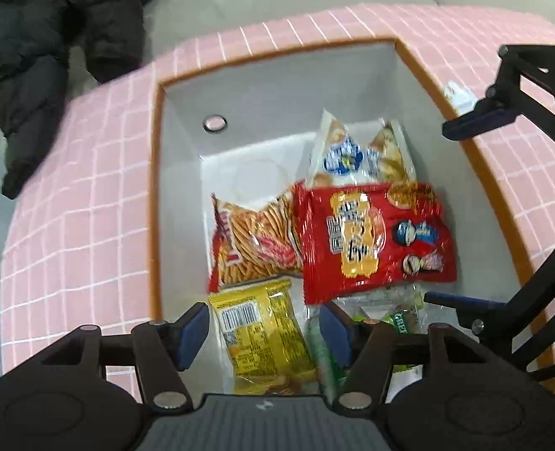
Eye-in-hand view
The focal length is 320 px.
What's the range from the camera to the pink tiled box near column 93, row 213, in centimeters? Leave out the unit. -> 31.3
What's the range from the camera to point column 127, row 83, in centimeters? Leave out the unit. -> 42.2
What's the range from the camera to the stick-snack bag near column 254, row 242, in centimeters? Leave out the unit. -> 23.8
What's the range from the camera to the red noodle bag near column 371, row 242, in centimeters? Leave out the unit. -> 22.3
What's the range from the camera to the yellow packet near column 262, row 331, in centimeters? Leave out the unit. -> 23.3
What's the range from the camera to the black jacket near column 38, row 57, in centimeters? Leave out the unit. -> 36.7
